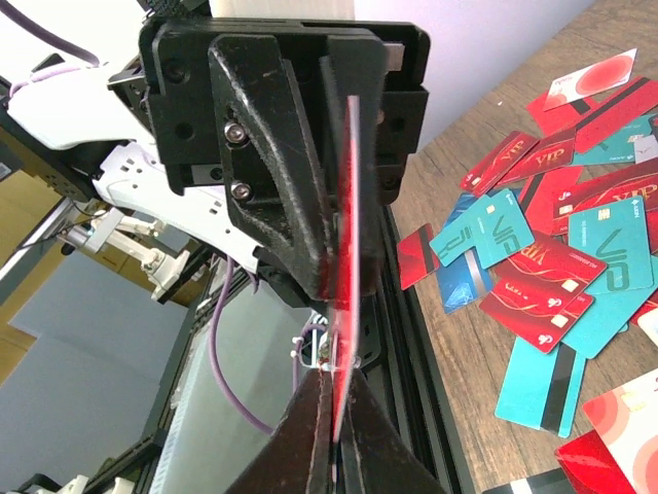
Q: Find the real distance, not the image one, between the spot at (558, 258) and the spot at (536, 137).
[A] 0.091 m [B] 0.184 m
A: B
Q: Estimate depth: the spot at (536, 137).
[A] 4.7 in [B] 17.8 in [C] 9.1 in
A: B
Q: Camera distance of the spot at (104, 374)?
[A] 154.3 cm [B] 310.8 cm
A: B
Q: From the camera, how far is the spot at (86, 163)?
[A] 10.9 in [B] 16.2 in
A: B
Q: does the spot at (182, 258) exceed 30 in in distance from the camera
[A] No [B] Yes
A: B
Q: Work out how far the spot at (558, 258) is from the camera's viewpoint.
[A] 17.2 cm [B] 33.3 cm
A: B
